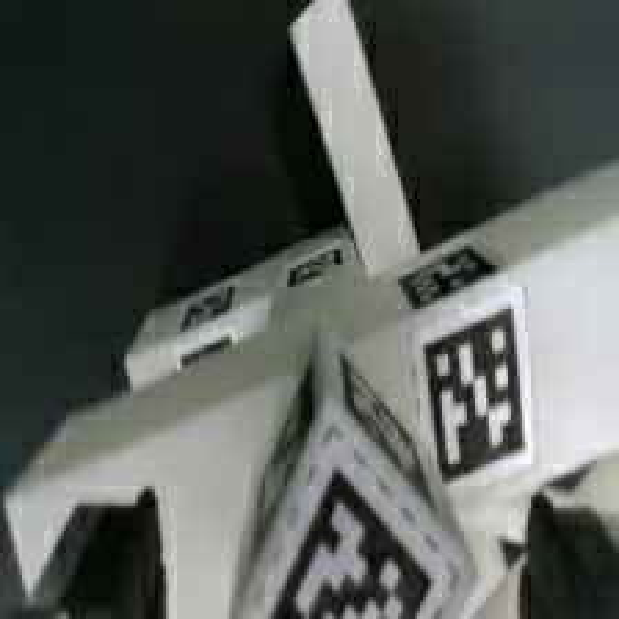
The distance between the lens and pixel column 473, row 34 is 7.2 inches.
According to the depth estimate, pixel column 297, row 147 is 7.4 inches from the camera.
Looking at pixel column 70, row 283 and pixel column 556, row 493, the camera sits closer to pixel column 556, row 493.
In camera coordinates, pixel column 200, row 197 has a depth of 7.5 inches.
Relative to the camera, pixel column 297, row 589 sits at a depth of 2.8 inches.
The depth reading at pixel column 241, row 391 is 3.9 inches.
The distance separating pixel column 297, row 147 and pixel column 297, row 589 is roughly 5.3 inches.
